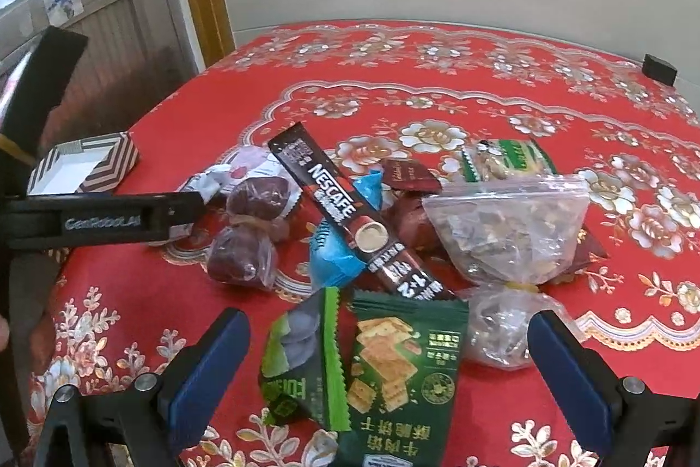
(1) Treating the picture as a map oriented with south at the top, which is further south: the green biscuit packet at (406, 347) or the blue packet at (333, 266)?
Solution: the blue packet
(2) If this image were displayed normally, would the part of the red cloth at (134, 298) show up on the left or right half?
Solution: left
(3) Would turning the camera left reduce the error in centring the red cloth at (134, 298)?
Solution: yes
